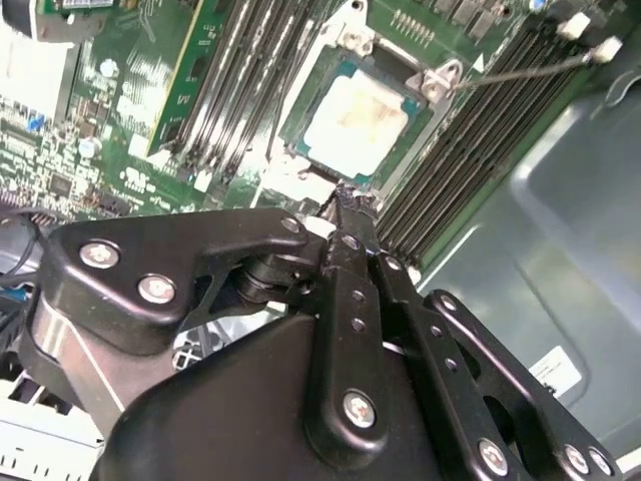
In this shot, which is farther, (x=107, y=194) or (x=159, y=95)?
(x=107, y=194)

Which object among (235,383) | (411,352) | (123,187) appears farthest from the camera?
(123,187)

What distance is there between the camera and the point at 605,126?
0.183 metres

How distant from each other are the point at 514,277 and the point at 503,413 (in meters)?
0.108

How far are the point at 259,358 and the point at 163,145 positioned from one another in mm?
155

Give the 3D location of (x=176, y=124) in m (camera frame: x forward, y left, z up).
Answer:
(0.193, 0.069, 0.056)

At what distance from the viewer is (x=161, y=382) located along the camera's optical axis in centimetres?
6.0

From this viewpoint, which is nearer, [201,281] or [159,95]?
[201,281]

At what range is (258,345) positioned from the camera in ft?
0.239

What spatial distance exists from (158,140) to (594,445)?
192mm

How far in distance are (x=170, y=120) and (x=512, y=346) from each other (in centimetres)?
18.6

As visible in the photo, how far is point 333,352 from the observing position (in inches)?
2.80

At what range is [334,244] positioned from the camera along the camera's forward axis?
11.8cm

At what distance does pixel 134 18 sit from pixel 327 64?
0.301ft

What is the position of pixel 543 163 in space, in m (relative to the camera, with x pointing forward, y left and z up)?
(0.209, -0.119, 0.040)

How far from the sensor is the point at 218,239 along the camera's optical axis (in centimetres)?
9.1

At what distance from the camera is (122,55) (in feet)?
0.627

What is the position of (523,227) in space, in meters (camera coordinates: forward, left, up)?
(0.200, -0.103, 0.005)

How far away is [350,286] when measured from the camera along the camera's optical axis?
9.5 centimetres

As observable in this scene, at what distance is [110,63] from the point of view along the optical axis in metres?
0.192

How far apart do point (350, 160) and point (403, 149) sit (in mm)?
30

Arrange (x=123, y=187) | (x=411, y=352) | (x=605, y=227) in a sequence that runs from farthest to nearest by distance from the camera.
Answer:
(x=123, y=187)
(x=605, y=227)
(x=411, y=352)

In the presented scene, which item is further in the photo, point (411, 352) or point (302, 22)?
point (302, 22)
